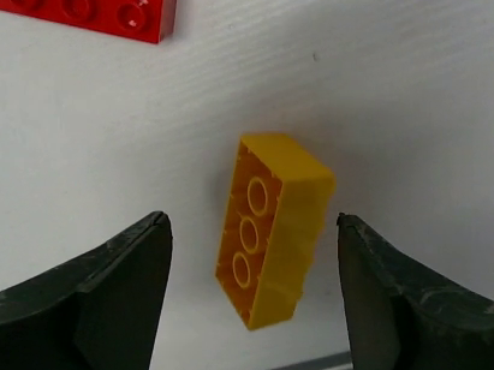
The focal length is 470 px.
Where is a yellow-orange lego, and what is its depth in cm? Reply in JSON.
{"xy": [283, 188], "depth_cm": 14.3}
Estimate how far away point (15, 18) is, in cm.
16.0
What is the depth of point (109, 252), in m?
0.106
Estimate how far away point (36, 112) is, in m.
0.175
